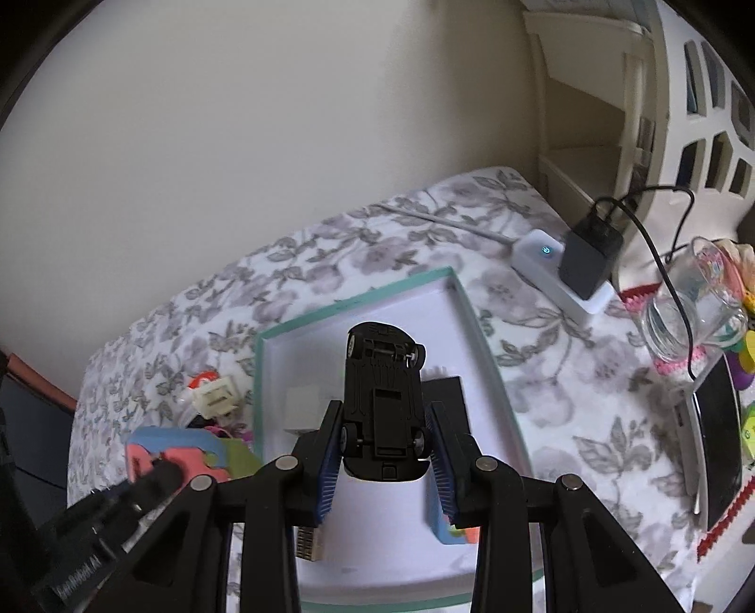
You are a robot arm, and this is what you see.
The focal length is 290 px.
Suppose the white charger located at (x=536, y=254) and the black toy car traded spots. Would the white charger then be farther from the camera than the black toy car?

No.

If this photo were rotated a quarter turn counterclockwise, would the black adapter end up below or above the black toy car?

Above.

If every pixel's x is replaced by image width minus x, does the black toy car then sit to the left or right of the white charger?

Right.

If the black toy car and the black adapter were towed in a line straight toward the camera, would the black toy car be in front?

Yes.

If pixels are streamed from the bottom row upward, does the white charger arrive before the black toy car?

No.

